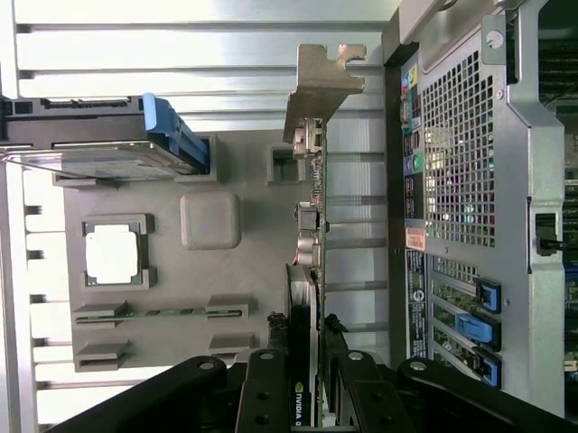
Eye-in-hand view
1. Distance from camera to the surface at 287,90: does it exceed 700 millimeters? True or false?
False.
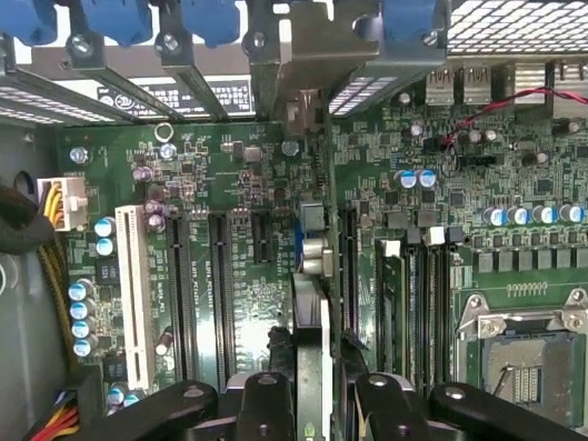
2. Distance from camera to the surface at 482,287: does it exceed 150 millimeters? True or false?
True.
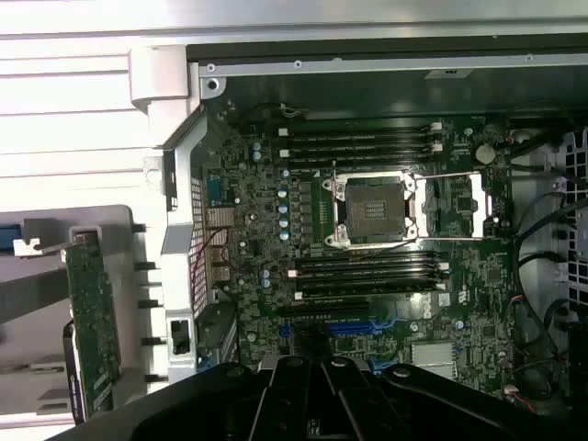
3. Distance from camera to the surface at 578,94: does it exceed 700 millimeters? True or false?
False.
